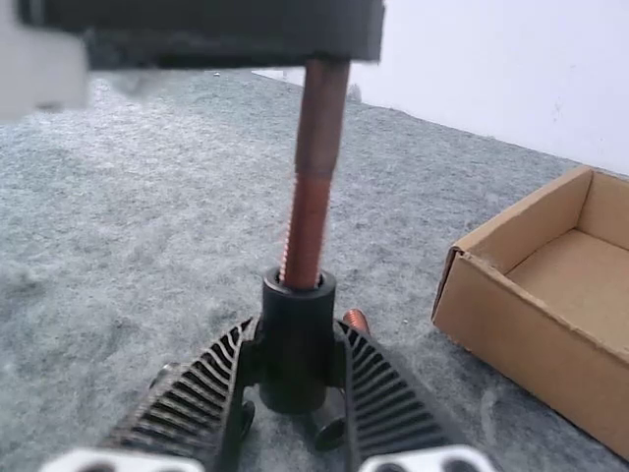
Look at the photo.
### Estimate the distance that separates the surface at (142, 231) and the surface at (164, 361). Tell me briefly.
roughly 104 mm

### Work out which of the black sleeve at pixel (296, 335) and the surface at (142, 231) is closer to the camera. Tell me briefly.
The black sleeve at pixel (296, 335) is closer to the camera.

### For this photo, is the surface at (87, 216) or the surface at (502, 115) closer to the camera? Tell me briefly.
It's the surface at (87, 216).

### Quick one: the surface at (388, 452) nearer the lens than the surface at (90, 371)?
Yes

### From this vantage point, how far off is the surface at (164, 361)? Tell me briefly.
Around 181 mm.

### Could you check if the surface at (516, 48) is closer to the camera than 200 mm?
No

